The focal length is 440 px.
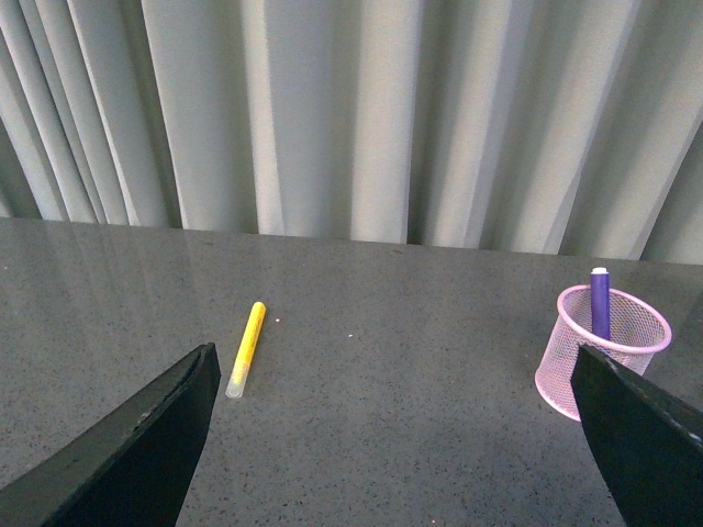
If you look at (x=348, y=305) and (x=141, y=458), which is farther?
(x=348, y=305)

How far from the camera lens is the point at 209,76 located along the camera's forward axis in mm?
577

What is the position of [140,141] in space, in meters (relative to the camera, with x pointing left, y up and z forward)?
(0.308, 0.188, 0.634)

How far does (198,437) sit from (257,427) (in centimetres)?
30.8

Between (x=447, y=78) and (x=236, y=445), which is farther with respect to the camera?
(x=447, y=78)

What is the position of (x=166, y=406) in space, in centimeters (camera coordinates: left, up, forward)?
(3.2, -2.4, 7.6)

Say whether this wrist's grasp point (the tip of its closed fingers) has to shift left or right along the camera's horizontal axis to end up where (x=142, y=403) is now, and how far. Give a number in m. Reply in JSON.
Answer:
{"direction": "left", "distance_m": 0.046}

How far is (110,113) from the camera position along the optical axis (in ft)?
1.907

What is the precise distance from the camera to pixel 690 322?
0.538 metres

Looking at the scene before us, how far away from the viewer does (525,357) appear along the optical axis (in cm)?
46.7

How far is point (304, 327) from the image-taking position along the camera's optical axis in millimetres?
496

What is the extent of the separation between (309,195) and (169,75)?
0.241m

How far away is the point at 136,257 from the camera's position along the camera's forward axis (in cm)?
62.1

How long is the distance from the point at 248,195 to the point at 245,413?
1.328 feet

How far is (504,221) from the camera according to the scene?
26.93 inches

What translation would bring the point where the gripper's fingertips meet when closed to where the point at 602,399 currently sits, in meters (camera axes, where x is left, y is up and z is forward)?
(-0.043, -0.005, -0.012)

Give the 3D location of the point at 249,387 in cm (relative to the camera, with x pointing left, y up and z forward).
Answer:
(9.7, -11.1, 41.6)

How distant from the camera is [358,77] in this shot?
565 millimetres

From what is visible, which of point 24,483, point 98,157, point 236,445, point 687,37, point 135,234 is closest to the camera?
point 24,483

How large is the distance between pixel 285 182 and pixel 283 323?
231 mm

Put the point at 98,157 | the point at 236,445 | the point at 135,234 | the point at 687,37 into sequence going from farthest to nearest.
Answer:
1. the point at 135,234
2. the point at 98,157
3. the point at 687,37
4. the point at 236,445

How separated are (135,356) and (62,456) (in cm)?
42.6

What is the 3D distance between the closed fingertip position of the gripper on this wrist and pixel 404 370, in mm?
354

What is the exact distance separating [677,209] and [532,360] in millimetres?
391

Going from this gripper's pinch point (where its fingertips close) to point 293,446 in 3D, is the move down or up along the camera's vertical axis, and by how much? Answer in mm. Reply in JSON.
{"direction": "down", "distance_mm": 124}

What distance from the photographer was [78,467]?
0.062m

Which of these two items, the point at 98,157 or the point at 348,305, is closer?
the point at 348,305
